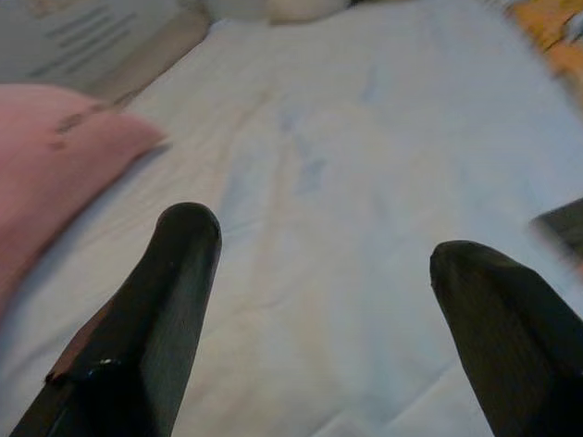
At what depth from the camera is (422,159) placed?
1.406 feet

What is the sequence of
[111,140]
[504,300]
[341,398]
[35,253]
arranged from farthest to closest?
[111,140]
[35,253]
[341,398]
[504,300]

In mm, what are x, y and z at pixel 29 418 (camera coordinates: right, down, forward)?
(-37, 28, 54)

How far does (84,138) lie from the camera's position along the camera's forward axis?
456mm

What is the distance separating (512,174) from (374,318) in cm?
21.5

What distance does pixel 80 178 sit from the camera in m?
0.446

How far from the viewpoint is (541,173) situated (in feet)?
1.201

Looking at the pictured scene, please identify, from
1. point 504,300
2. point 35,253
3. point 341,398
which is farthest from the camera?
point 35,253

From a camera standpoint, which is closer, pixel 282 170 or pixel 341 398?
pixel 341 398

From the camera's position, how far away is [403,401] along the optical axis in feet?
0.854

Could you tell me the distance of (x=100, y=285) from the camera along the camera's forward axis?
1.229ft

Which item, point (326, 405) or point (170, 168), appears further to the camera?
point (170, 168)

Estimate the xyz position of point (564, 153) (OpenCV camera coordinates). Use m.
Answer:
(0.281, -0.067, 0.382)

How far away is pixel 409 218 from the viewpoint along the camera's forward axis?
361 millimetres

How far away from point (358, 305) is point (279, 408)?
9.8cm

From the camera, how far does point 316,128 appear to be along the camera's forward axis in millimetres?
536

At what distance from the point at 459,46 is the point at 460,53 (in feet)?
0.108

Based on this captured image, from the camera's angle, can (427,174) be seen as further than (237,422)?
Yes

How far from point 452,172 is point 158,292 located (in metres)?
0.391

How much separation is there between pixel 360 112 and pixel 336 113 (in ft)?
0.118

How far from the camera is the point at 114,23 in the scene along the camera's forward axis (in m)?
0.869

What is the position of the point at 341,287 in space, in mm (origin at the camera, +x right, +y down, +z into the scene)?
(43, 59, 320)

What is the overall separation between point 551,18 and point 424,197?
53.4cm
